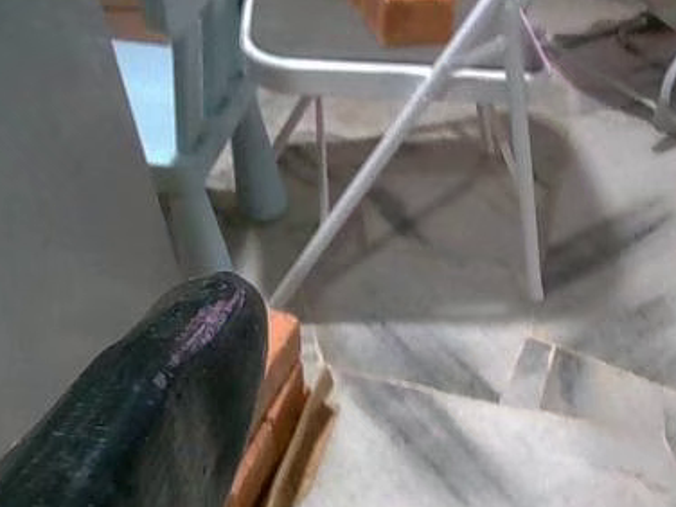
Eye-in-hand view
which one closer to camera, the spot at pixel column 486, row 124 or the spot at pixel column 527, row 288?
the spot at pixel column 527, row 288
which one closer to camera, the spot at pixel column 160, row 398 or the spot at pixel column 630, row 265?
the spot at pixel column 160, row 398
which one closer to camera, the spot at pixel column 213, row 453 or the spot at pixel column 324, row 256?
the spot at pixel column 213, row 453
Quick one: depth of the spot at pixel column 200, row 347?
about 7.8 cm
